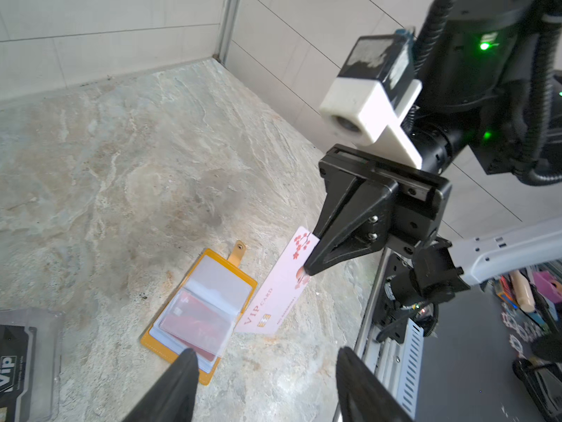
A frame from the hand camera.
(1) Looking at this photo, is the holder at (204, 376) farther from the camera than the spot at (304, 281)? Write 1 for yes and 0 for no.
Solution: 1
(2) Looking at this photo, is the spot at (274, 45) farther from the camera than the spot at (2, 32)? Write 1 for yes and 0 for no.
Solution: 1
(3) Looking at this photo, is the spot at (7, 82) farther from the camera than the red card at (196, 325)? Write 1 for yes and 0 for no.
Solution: 1
